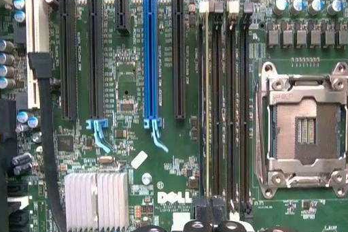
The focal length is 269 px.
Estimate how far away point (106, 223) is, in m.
0.194
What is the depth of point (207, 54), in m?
0.194
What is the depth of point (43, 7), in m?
0.189
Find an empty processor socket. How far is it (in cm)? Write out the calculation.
Position in the image: (306, 129)
Endpoints: (304, 75), (306, 187)
Size in the image = √((306 − 304)² + (187 − 75)²) = 112 px
Physical size ≈ 8.3 cm
Depth = focal length × physical size ÷ size in the image = 269 × 8.3 ÷ 112 = 19.9 cm
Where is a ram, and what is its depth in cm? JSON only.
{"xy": [207, 105], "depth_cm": 19.6}
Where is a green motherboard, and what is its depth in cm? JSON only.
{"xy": [129, 84], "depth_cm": 20.0}
